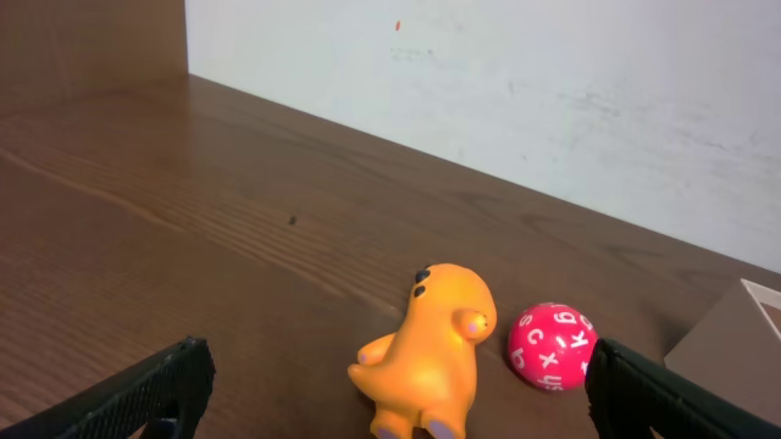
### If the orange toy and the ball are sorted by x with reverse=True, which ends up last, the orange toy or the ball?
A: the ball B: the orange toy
B

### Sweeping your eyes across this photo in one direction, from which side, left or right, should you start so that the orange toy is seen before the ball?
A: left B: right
A

